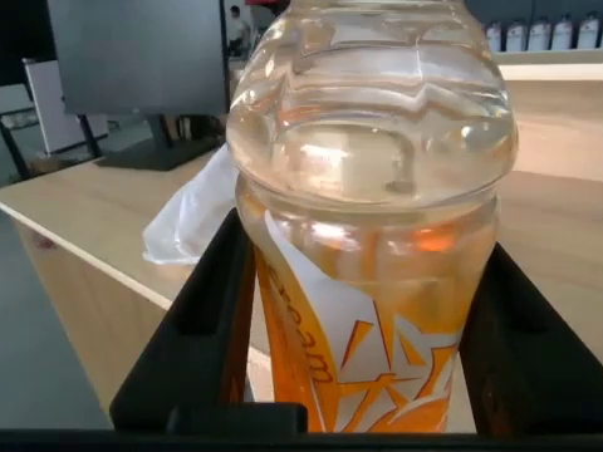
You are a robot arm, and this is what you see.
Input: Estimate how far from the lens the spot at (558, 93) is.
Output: Approximately 55.6 cm.
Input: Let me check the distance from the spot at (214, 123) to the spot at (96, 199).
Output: Approximately 35.7 cm.
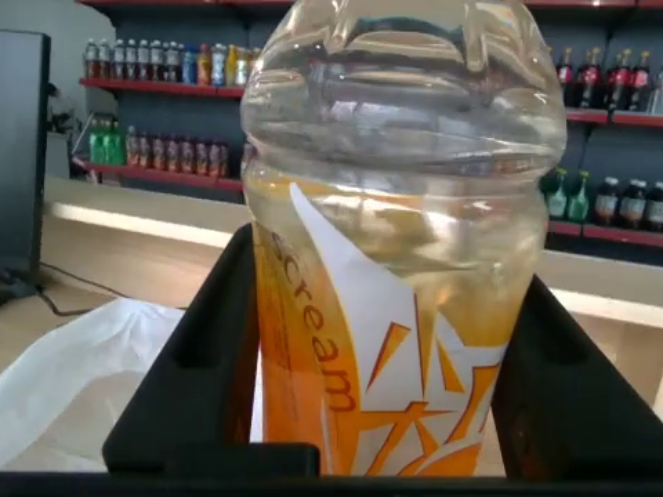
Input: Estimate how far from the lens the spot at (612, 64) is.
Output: Approximately 165.8 cm.
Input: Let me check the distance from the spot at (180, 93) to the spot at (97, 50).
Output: Approximately 45.6 cm.
